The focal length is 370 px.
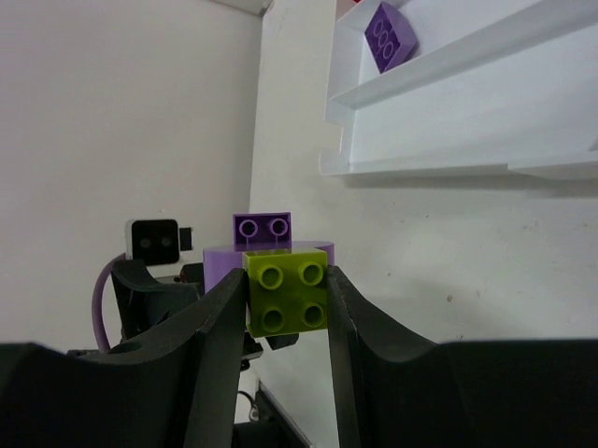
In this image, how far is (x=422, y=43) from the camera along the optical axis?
0.298 meters

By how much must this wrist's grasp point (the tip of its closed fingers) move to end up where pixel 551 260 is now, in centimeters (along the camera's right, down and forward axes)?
(14.1, -0.1, 4.8)

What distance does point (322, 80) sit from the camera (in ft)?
1.553

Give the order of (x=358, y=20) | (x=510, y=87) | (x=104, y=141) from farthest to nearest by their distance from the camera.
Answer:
(x=104, y=141)
(x=358, y=20)
(x=510, y=87)

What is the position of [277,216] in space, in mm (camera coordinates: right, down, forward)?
(-11, -5, 178)

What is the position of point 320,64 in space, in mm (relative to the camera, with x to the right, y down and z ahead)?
(26, -213, 483)

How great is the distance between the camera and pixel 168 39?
745mm

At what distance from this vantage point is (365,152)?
36.8 centimetres

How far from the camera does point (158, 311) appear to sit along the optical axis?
236 millimetres

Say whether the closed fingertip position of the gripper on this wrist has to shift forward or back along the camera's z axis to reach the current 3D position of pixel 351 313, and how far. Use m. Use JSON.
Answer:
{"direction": "back", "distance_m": 0.055}

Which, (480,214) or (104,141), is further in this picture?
(104,141)

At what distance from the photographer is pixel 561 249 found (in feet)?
0.633

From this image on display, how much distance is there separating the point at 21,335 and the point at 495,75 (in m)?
0.810

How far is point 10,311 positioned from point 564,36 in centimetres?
83.5

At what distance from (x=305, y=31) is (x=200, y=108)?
0.319 metres

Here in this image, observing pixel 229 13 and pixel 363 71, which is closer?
pixel 363 71

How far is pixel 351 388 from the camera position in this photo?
73 mm

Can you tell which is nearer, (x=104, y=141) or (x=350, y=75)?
(x=350, y=75)

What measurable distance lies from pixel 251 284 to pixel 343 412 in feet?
0.192

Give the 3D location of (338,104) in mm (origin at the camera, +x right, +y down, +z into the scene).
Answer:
(39, -127, 381)

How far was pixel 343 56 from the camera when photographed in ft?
1.241

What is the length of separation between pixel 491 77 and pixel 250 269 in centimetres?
20.6

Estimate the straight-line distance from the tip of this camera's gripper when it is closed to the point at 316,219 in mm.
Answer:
316

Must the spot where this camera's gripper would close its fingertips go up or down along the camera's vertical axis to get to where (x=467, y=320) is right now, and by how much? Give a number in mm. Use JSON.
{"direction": "down", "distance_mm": 43}

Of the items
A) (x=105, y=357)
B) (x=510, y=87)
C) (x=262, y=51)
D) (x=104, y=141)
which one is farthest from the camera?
(x=262, y=51)

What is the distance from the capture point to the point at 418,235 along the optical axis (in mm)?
293

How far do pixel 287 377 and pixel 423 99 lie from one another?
39.9 cm
